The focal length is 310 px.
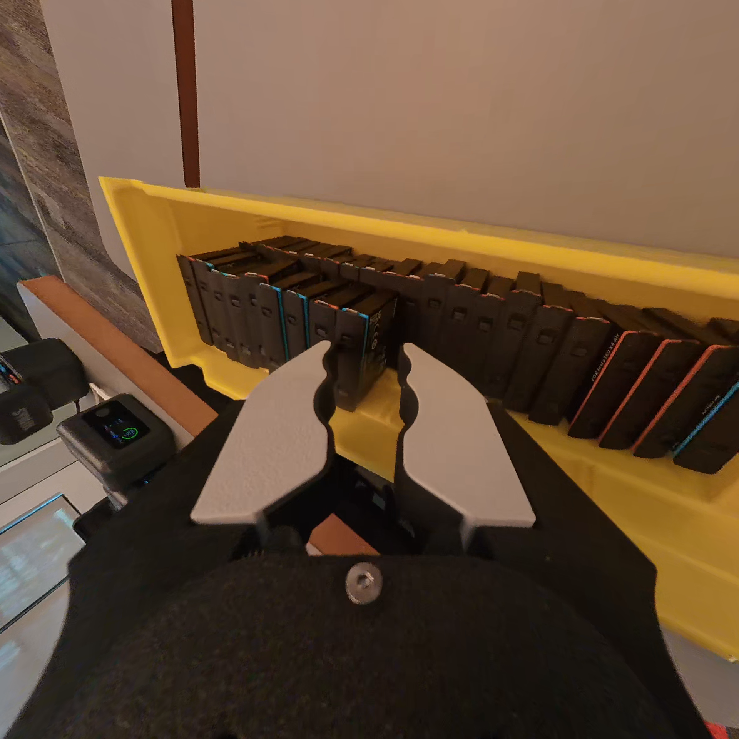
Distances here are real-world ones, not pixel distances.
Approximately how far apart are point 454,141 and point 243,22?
14.5 centimetres

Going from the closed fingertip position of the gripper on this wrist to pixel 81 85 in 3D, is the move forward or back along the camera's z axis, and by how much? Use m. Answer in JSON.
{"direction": "forward", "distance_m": 0.127}

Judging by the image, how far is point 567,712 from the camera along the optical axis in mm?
38

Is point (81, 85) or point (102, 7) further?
point (81, 85)

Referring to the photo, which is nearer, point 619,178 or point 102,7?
point 619,178

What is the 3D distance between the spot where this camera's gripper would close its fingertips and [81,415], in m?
0.301

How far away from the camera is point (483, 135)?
146 millimetres

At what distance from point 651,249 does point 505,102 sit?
89mm

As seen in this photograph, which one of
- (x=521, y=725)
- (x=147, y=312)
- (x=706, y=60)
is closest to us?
(x=521, y=725)

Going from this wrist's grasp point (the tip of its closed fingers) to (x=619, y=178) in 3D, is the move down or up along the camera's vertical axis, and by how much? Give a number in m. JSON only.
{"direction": "up", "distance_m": 0.071}

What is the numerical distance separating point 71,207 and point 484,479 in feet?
8.553

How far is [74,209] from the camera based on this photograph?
176.5 centimetres

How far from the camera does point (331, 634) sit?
44mm

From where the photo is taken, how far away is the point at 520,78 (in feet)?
0.429

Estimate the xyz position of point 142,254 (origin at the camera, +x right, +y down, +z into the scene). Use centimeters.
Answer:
(-12.0, -6.1, 16.4)

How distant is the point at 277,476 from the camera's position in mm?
70

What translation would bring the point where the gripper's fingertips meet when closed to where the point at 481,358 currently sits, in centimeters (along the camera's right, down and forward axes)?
(5.7, 0.4, 1.1)

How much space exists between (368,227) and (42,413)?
445mm

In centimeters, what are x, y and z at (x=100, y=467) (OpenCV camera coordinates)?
(-22.6, 8.3, 26.0)

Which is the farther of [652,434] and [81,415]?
[81,415]

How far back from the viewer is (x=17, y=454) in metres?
2.855

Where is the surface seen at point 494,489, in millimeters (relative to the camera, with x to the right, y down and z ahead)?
(28, 26, 69)

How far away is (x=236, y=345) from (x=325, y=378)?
109mm

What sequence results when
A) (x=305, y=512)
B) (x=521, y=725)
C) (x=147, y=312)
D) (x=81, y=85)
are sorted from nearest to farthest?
(x=521, y=725) < (x=305, y=512) < (x=81, y=85) < (x=147, y=312)

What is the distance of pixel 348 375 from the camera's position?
0.152 metres

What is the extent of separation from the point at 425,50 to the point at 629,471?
211 millimetres

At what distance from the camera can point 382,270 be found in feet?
0.539
